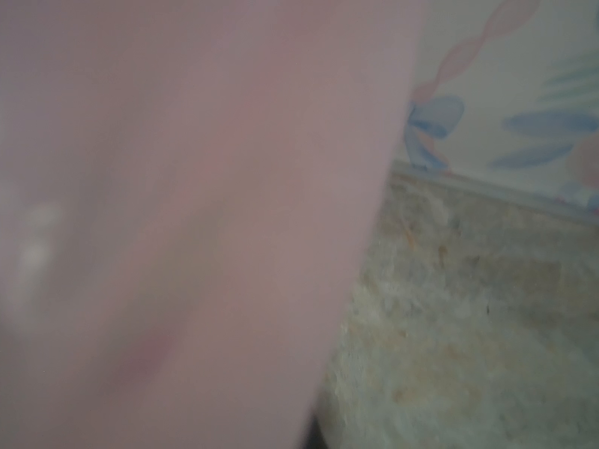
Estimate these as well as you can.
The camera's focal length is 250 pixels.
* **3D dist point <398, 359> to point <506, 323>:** 13 centimeters
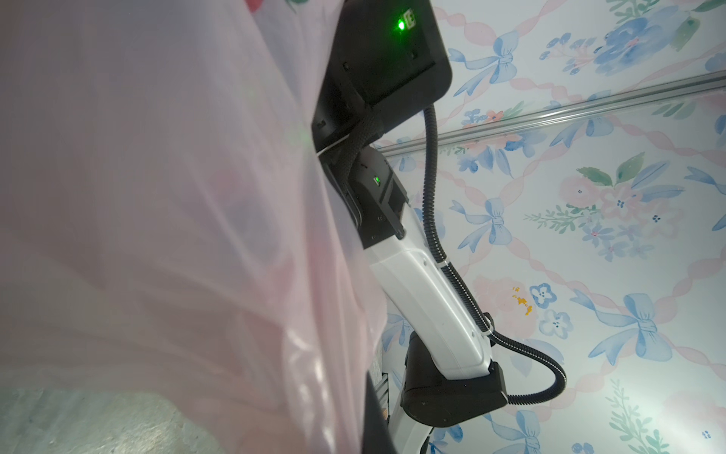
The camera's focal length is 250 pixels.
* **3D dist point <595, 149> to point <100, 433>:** 109 centimeters
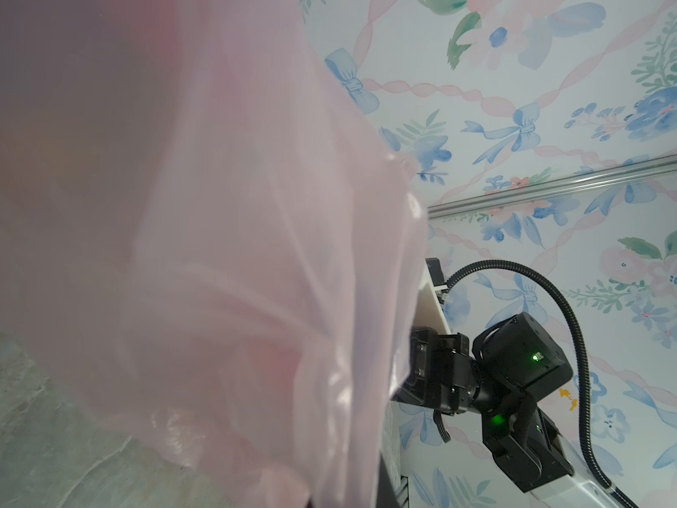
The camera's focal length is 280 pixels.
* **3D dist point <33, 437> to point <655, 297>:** 103 centimeters
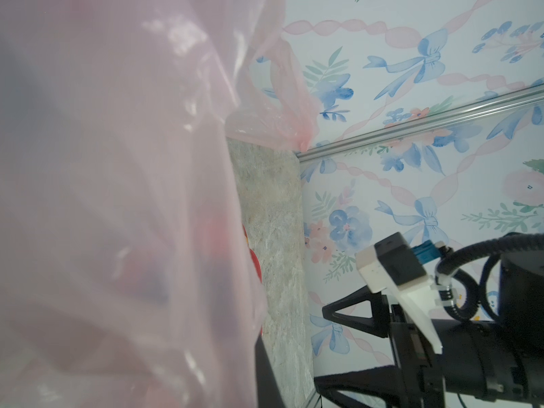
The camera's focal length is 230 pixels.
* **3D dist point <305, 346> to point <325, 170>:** 57 centimeters
